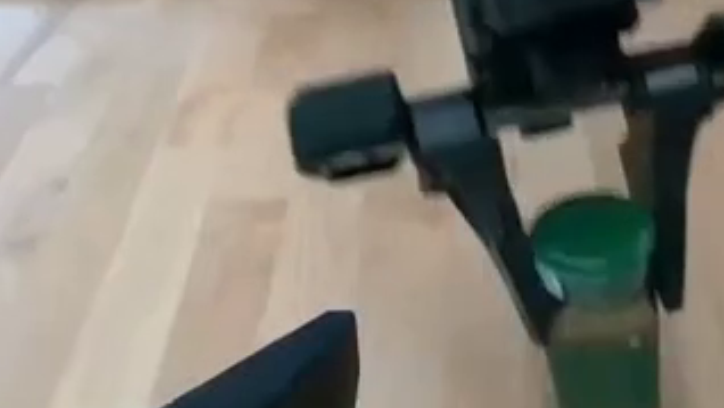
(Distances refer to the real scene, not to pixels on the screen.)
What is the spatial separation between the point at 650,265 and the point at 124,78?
0.442 meters

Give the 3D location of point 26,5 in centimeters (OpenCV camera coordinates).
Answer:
(-27.6, -16.5, 67.0)

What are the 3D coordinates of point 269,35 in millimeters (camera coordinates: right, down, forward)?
(-69, -132, 600)

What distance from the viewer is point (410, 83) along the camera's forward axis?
535 millimetres

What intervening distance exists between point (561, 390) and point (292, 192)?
0.242 metres

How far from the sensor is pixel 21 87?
22.77 inches

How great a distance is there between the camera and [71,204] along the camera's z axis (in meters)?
0.480

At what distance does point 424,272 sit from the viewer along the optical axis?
0.405 metres

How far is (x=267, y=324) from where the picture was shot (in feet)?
1.288

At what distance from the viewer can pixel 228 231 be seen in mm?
447

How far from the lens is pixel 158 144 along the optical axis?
20.26 inches

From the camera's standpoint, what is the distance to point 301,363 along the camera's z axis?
0.088 m

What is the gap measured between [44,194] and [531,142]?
1.005ft

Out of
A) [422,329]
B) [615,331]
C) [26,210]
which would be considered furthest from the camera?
[26,210]

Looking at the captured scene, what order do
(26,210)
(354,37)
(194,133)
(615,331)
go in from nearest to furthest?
(615,331) → (26,210) → (194,133) → (354,37)

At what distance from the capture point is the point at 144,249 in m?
0.444

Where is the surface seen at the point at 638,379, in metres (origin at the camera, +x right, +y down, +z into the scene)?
(0.100, 0.064, 0.254)

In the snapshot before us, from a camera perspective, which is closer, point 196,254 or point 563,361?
point 563,361

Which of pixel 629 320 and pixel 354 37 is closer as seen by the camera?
pixel 629 320

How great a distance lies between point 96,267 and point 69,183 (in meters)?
0.082

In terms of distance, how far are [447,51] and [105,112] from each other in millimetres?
246

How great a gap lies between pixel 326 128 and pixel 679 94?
119 millimetres

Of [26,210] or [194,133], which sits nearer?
[26,210]
